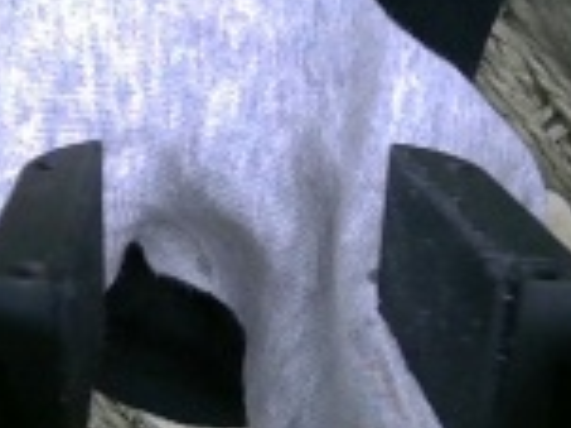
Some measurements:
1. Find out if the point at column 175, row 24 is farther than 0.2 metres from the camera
No
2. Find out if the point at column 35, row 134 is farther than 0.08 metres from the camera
Yes
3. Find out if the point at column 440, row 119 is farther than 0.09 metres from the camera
Yes
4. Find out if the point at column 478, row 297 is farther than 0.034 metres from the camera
Yes
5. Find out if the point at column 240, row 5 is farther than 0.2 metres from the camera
No
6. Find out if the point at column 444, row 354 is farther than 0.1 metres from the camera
No
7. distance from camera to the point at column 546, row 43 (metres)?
Approx. 0.182 metres
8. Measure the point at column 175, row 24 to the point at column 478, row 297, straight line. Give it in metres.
Approx. 0.048 metres
